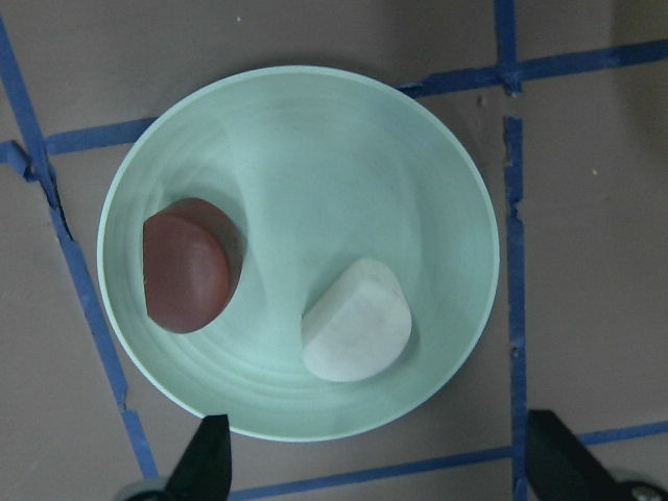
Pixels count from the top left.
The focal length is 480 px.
* **the spot at pixel (639,392) observed depth:** 0.31 m.
* **the spot at pixel (146,198) camera distance:** 0.24 m.
* **the spot at pixel (562,49) depth estimate:** 0.24 m.
* **depth of the spot at pixel (6,195):** 0.24 m.
